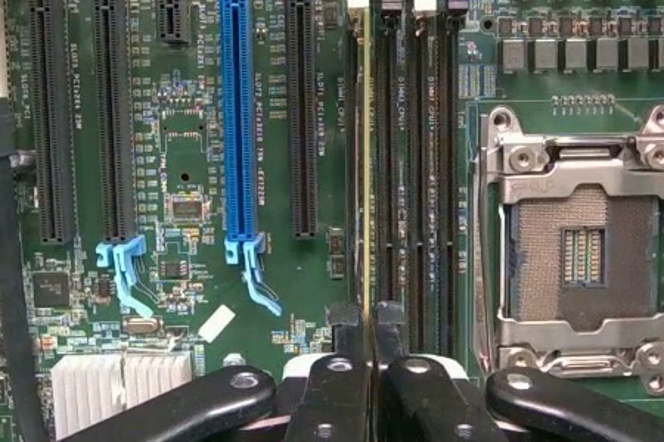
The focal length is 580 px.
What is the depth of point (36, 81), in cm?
18.8
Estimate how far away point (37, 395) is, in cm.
19.9
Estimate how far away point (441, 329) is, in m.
0.20
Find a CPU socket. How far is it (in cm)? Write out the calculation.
Pixel: (585, 254)
Endpoints: (583, 136), (586, 376)
Apparent span = √((586 − 583)² + (376 − 136)²) = 240 px
True span ≈ 8.4 cm
Depth = focal length × true span / apparent span = 580 × 8.4 / 240 = 20.3 cm
